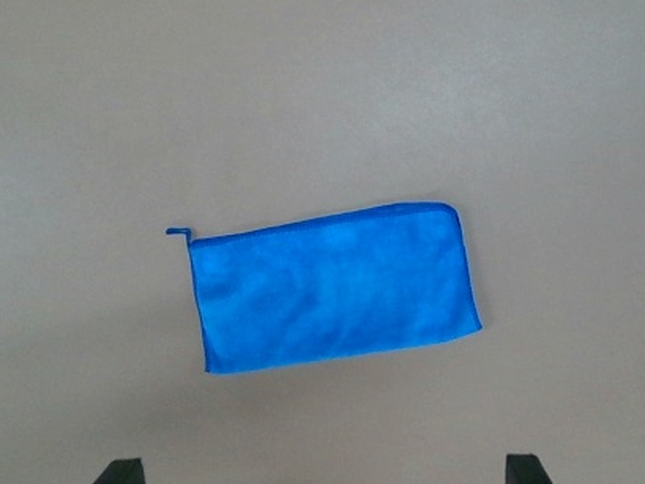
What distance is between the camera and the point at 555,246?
2.036ft

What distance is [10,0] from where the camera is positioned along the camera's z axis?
0.645 metres

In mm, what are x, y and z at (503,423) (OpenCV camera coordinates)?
(196, 196, 644)

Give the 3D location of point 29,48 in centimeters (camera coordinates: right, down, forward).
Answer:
(-30.1, -20.0, 64.9)

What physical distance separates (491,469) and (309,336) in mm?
245

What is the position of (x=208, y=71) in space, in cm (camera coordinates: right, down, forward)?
(-11.5, -17.4, 63.5)

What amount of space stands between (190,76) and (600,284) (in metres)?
0.478

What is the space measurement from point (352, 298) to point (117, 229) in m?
0.259

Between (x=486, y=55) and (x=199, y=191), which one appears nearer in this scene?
(x=486, y=55)

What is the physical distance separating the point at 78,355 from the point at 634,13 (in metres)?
0.683

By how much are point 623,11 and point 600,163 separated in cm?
15.3

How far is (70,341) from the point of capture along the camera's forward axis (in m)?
0.676

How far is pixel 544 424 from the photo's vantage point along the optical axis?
2.099 ft

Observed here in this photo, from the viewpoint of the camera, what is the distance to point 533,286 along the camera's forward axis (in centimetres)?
62.7

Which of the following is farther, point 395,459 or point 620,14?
point 395,459

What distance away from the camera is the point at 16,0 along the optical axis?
0.645 metres

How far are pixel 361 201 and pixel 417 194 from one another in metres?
0.058

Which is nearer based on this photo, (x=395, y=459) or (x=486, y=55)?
(x=486, y=55)

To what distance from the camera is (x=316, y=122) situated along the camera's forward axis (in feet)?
2.070

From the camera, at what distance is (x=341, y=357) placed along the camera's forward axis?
650mm

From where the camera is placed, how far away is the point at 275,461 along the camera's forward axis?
67.0 cm
